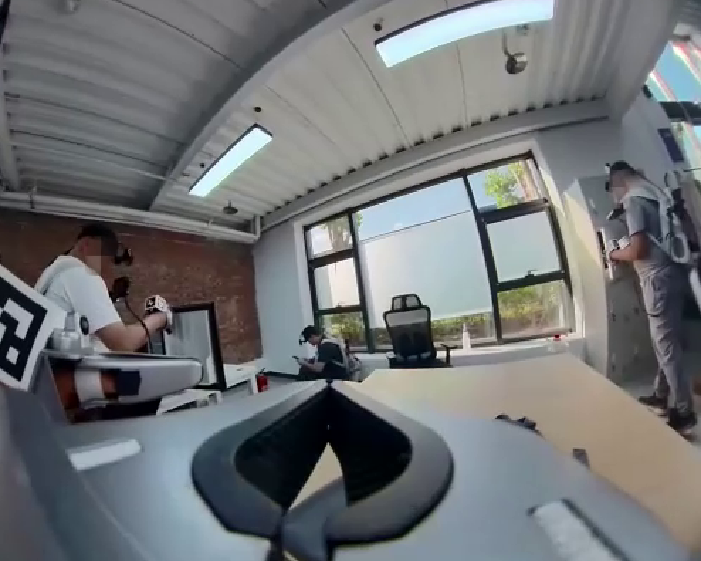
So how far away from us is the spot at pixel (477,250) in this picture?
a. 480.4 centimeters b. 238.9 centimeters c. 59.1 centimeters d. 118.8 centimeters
b
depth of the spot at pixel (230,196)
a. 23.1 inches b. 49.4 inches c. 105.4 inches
c
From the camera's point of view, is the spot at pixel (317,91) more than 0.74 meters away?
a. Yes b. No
a
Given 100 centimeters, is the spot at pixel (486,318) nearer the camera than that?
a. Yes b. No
b
